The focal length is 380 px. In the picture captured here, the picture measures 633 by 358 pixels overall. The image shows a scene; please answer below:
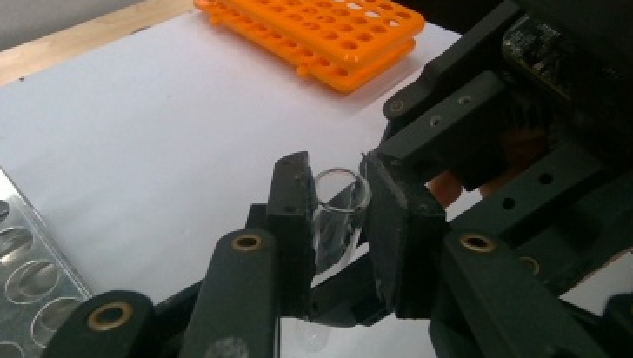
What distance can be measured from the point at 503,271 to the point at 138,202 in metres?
0.255

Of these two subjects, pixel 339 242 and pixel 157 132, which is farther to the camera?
pixel 157 132

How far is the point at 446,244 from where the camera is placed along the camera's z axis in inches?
2.88

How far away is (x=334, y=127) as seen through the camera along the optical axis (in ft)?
1.097

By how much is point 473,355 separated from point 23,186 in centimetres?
31.2

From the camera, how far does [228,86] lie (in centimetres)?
36.1

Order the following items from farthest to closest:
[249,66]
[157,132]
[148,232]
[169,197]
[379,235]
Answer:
[249,66] > [157,132] > [169,197] > [148,232] > [379,235]

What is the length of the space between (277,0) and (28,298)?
0.339 metres

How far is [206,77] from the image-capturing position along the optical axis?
0.368 meters

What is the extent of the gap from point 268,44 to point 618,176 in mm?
341

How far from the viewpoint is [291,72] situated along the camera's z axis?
384 mm

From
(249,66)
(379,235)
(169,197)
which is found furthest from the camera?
(249,66)

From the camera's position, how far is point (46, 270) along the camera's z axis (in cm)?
15.0

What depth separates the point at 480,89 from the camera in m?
0.122

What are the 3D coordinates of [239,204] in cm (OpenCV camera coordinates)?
(-5.6, 1.8, 27.1)

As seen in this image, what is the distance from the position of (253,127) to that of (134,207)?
0.385 ft

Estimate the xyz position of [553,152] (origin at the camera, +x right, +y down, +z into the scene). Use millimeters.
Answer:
(59, -7, 97)

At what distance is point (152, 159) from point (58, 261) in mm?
149

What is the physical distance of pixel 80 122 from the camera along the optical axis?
312 millimetres

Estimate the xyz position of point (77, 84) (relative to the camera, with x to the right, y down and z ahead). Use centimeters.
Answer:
(-22.6, -9.0, 34.5)

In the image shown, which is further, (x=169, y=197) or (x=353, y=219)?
(x=169, y=197)

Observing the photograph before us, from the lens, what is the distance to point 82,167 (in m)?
0.280

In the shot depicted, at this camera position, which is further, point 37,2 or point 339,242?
point 37,2
